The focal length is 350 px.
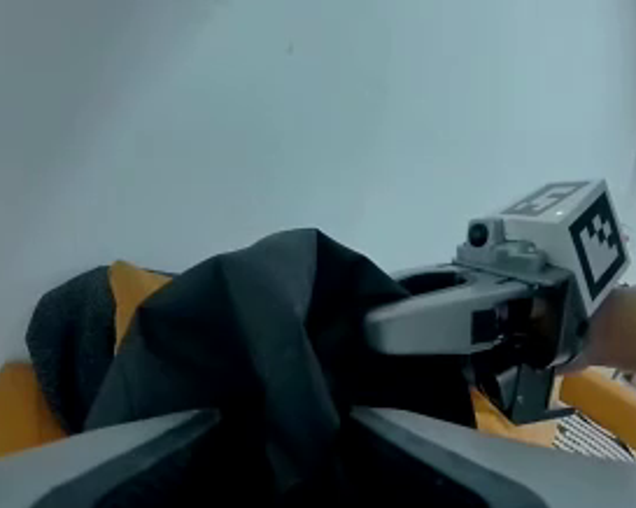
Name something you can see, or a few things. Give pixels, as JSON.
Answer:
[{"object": "fabric", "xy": [262, 325]}]

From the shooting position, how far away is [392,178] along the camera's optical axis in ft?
1.694

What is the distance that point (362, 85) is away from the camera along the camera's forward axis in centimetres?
42.0

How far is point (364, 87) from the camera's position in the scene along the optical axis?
0.423m

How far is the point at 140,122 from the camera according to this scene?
0.277 meters

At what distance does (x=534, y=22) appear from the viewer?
0.650 m

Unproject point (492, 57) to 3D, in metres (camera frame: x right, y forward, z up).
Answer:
(0.336, 0.582, 0.367)

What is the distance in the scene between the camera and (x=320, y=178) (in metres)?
0.431

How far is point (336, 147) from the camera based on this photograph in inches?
16.97

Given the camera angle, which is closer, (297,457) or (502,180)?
(297,457)

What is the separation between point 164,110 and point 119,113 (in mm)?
41

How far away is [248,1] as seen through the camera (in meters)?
0.293

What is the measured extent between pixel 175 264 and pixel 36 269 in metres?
0.137

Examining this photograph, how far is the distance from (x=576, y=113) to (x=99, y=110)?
1.207 meters

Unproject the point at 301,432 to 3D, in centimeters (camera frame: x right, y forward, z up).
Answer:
(-0.4, 9.3, -5.0)

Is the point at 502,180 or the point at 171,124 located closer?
the point at 171,124

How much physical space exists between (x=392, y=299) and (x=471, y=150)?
532 millimetres

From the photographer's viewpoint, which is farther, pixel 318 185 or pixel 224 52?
pixel 318 185
